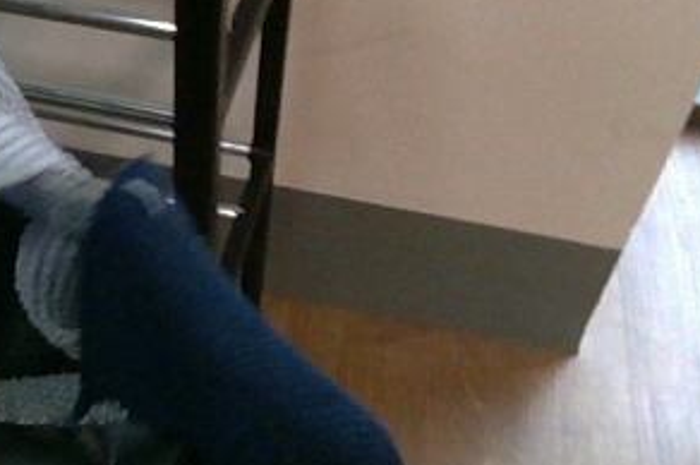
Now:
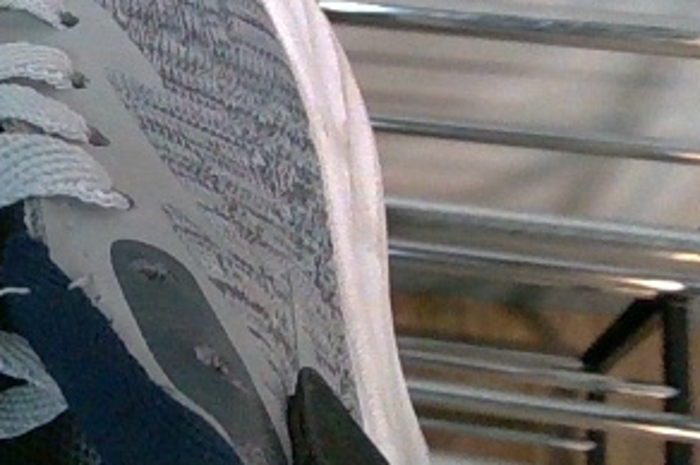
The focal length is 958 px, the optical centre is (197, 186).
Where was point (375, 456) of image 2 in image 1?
on the gripper
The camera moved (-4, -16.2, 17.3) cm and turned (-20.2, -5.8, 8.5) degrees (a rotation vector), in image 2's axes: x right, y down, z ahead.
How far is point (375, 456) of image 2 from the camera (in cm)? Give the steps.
Match in image 1: it moves with the camera, so can't triangulate
Depth by eye ≈ 8.0 cm
